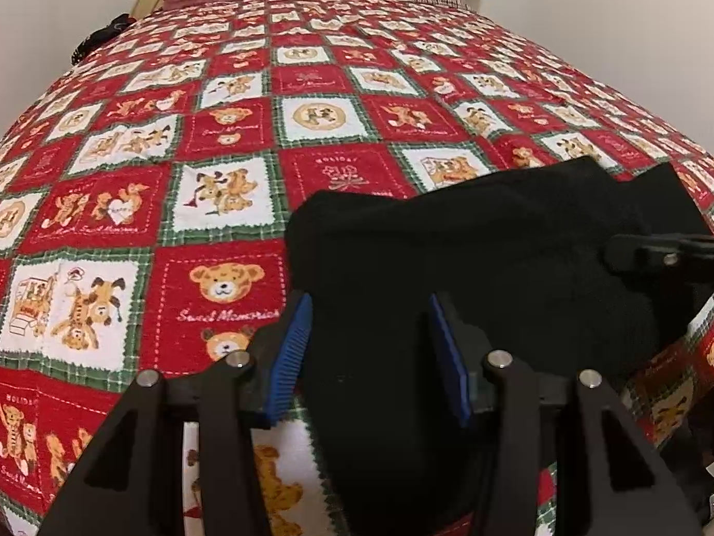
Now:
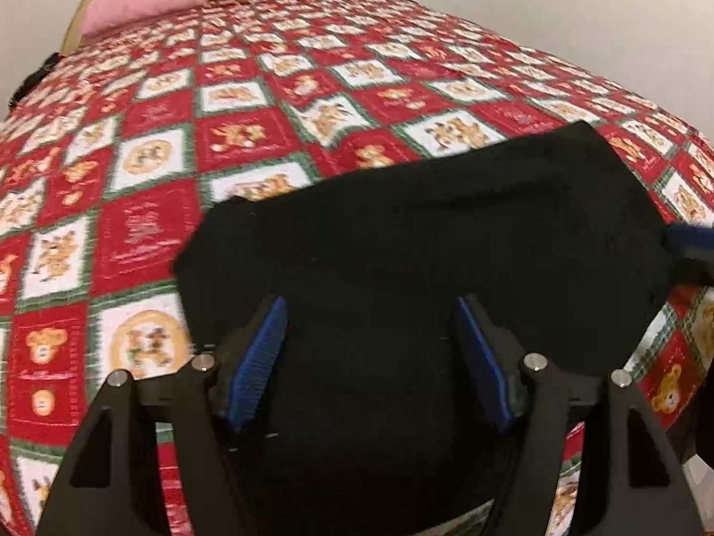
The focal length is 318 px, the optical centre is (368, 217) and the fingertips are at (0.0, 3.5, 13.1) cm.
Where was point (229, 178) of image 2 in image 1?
[417, 151]
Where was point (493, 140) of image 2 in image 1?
[606, 160]
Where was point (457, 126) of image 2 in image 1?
[577, 144]
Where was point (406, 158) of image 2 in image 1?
[551, 162]
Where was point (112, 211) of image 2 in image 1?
[295, 157]
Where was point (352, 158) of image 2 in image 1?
[509, 155]
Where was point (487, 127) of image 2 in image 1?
[598, 148]
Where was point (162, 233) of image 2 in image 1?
[368, 184]
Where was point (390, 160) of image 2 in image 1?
[541, 162]
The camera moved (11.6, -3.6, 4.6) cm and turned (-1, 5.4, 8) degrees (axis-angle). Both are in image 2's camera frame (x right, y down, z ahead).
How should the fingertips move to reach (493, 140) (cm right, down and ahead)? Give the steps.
In image 1: (606, 160)
Lens distortion: too large to triangulate
Depth by eye ≈ 25.5 cm
Right of the camera ≈ 10.8 cm
Down from the camera ≈ -6.6 cm
From the fingertips = (right, down, depth) - fingertips = (10.8, -6.6, 25.5) - (0.0, 3.5, 13.1) = (10.8, -10.1, 12.4) cm
Between the fingers? no
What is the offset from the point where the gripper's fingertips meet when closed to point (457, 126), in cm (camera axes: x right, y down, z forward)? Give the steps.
In image 1: (577, 144)
Lens distortion: too large to triangulate
Depth by eye ≈ 27.5 cm
Right of the camera ≈ 8.1 cm
Down from the camera ≈ -8.3 cm
From the fingertips = (right, down, depth) - fingertips = (8.1, -8.3, 27.5) - (0.0, 3.5, 13.1) = (8.1, -11.8, 14.4) cm
Between the fingers? no
